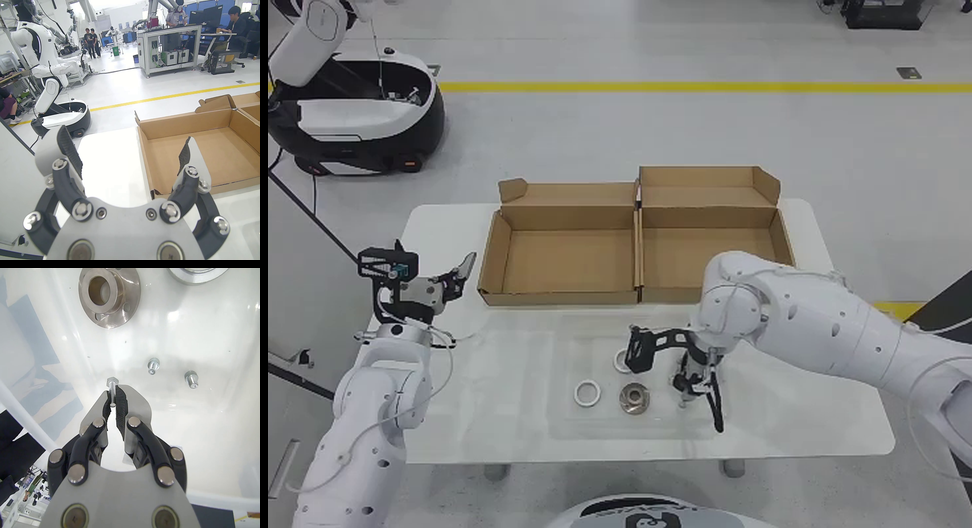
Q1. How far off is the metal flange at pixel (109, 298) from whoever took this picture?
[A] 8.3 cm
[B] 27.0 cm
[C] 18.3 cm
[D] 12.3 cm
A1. [A]

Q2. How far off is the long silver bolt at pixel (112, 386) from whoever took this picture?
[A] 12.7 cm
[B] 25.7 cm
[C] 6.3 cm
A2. [A]

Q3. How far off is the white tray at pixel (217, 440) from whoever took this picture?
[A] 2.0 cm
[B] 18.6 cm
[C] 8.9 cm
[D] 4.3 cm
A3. [B]

